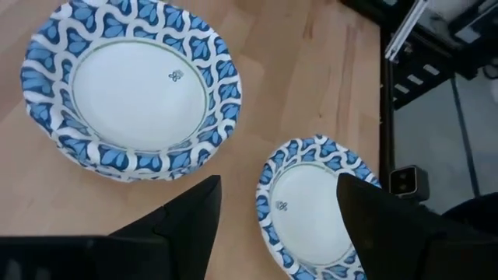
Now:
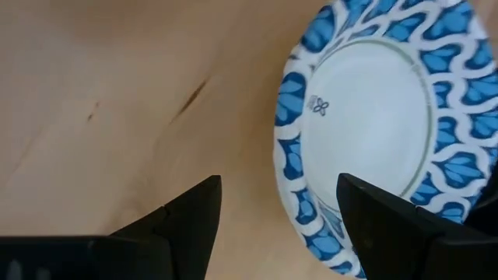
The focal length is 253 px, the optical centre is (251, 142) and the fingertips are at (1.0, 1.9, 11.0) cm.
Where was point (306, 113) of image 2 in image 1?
[275, 211]
